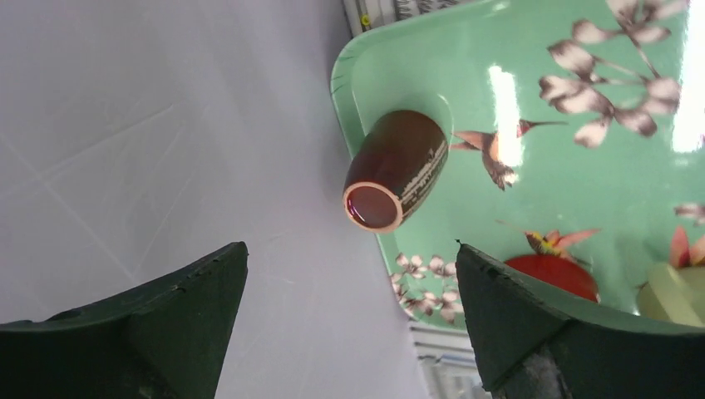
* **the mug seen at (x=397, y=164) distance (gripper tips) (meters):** 0.100
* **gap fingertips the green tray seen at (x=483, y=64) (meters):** 0.168
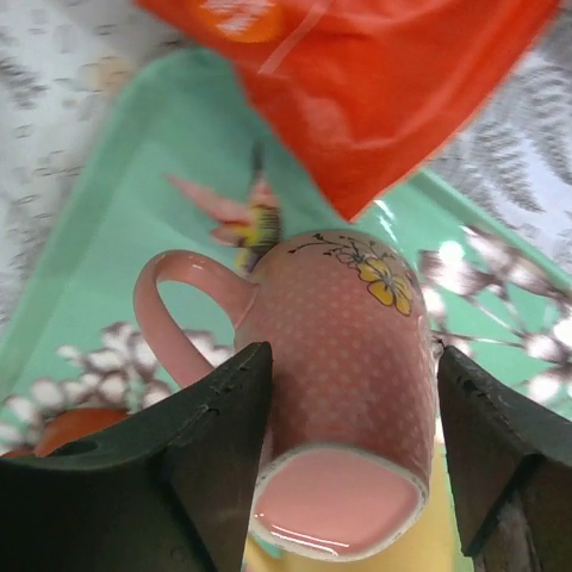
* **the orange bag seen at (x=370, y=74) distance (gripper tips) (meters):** 0.087
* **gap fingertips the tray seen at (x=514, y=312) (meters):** 0.116
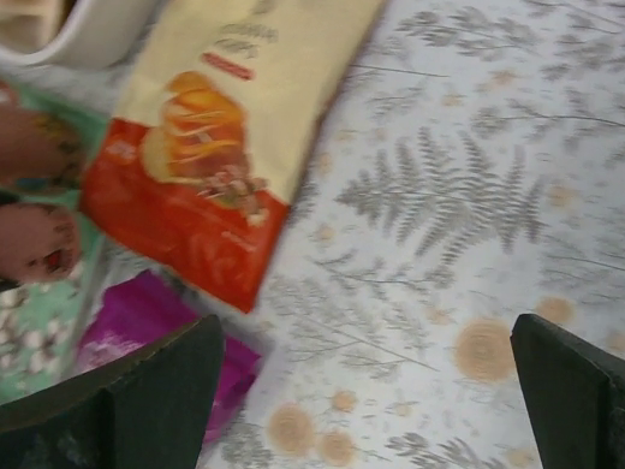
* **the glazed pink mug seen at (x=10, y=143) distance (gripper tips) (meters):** 0.437
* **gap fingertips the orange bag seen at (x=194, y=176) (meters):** 0.328
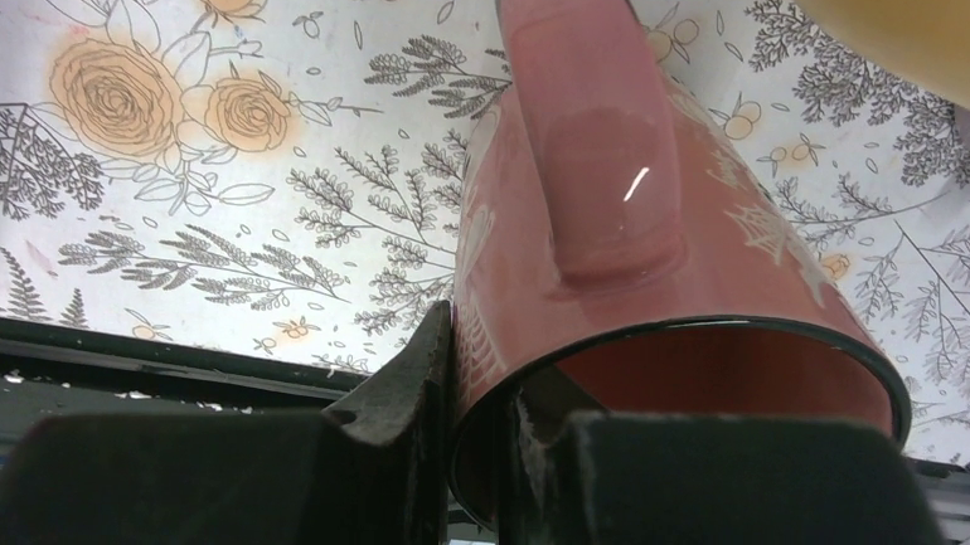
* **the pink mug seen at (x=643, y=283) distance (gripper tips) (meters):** 0.073
